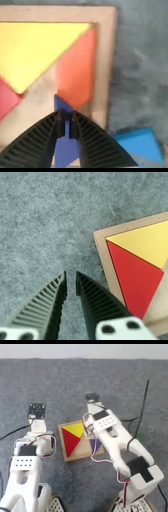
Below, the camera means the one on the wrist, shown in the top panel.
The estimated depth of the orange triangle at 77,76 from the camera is 12 cm.
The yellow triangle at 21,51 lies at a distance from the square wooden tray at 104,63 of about 6 cm.
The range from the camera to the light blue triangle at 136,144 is 13 cm.
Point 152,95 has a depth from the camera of 13 cm.
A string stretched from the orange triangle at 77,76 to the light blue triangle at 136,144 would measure 7 cm.
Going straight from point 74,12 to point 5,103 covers 8 cm.
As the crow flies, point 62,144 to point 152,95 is 8 cm.
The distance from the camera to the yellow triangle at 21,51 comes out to 12 cm.
